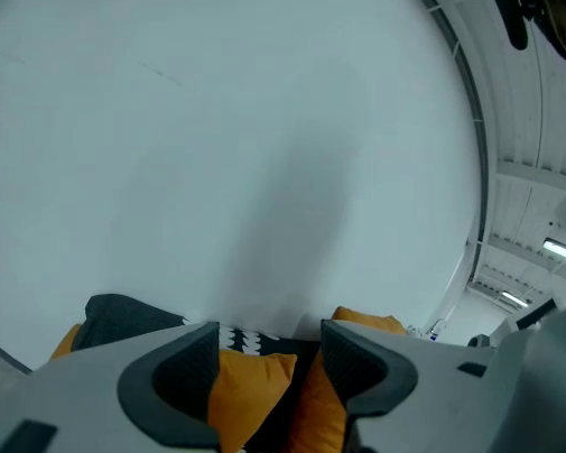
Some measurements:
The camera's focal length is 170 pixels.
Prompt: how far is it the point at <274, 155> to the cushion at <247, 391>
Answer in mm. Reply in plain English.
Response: The distance from the point at <274, 155> to the cushion at <247, 391> is 375 millimetres.

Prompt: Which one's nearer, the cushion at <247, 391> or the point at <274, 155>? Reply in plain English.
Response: Of the two, the cushion at <247, 391> and the point at <274, 155>, the one nearest the camera is the cushion at <247, 391>.

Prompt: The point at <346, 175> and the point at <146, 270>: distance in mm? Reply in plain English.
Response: From the point at <346, 175> to the point at <146, 270> it is 459 millimetres.

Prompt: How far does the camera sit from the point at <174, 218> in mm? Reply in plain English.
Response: From the look of it, the point at <174, 218> is 246 millimetres from the camera.

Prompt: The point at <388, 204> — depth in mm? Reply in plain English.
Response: The camera depth at the point at <388, 204> is 481 millimetres.

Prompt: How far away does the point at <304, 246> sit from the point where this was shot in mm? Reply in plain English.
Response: The point at <304, 246> is at a depth of 377 millimetres.

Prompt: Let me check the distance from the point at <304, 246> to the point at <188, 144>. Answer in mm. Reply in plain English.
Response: The direct distance between the point at <304, 246> and the point at <188, 144> works out to 300 millimetres.

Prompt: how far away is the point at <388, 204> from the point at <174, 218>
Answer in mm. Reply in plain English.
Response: In the real scene, the point at <174, 218> and the point at <388, 204> are separated by 558 millimetres, point to point.

